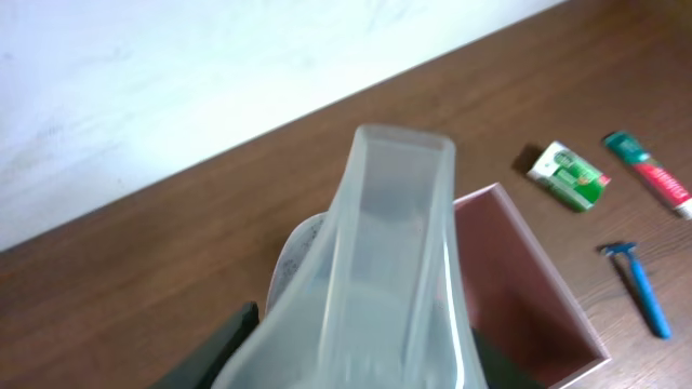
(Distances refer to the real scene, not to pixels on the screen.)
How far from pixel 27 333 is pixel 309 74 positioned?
1.485 ft

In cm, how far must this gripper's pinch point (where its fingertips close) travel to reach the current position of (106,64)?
33.9

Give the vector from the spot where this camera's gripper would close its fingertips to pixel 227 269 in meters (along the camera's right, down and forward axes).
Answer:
(-0.144, 0.057, 0.331)

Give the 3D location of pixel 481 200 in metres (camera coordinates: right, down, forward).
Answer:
(0.155, 0.006, 0.404)

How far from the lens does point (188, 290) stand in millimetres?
424

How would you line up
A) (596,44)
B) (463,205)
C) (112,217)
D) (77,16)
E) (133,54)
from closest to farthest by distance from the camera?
(77,16) → (133,54) → (463,205) → (112,217) → (596,44)

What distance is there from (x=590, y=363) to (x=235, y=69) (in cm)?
46.3

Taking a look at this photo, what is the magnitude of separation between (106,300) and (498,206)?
468mm

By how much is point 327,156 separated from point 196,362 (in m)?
0.441

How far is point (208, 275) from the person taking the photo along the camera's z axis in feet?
1.402

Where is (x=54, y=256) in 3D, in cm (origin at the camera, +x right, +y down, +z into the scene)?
(-36.9, 7.7, 43.8)

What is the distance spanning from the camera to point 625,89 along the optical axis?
560mm

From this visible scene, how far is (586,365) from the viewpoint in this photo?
0.317m

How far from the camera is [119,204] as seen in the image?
1.534 ft

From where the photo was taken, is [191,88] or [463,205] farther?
[463,205]

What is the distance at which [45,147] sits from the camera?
351mm

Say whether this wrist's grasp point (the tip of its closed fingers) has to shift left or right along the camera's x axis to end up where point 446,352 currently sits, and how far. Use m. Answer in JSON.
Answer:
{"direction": "right", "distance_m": 0.022}

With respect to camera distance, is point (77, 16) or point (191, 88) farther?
point (191, 88)

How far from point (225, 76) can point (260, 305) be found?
0.265 metres

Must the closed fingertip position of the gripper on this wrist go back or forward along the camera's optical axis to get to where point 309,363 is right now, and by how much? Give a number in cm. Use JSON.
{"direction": "back", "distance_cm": 2.7}

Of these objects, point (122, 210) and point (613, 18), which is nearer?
point (122, 210)

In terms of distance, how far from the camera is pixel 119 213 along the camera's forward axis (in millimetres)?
463

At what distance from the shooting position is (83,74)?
1.006 feet

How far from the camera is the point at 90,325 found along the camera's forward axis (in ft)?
1.318

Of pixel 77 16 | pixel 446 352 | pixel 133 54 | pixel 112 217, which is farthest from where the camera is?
pixel 112 217

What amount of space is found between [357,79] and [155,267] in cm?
37.7

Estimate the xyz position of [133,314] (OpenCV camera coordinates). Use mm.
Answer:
(-251, 141, 409)
